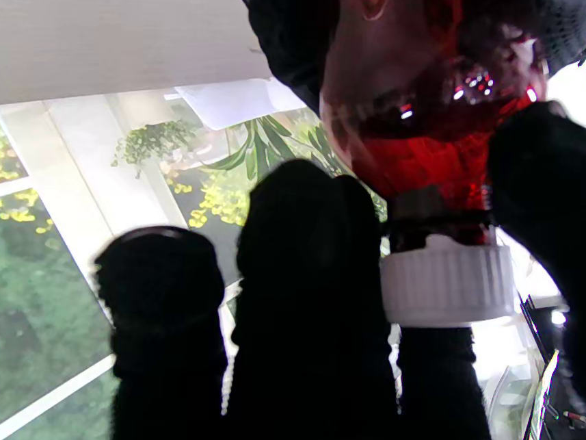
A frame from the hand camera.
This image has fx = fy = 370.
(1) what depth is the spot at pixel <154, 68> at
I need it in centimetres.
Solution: about 47.2 centimetres
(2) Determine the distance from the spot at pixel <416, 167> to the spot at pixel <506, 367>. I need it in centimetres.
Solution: about 125.4 centimetres
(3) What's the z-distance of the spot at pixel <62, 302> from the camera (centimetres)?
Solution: about 41.2 centimetres
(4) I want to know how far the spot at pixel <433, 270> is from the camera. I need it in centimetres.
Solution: about 8.0 centimetres
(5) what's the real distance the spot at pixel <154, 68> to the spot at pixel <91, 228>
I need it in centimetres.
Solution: about 20.4 centimetres
